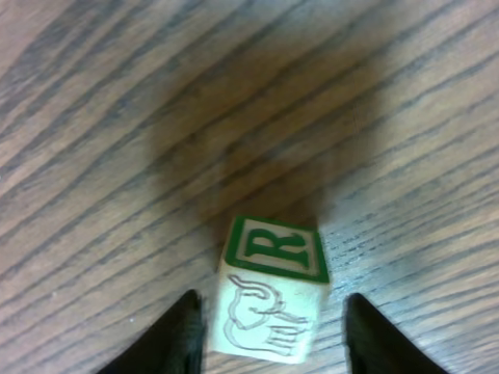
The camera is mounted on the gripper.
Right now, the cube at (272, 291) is 0.9 cm from the gripper tips.
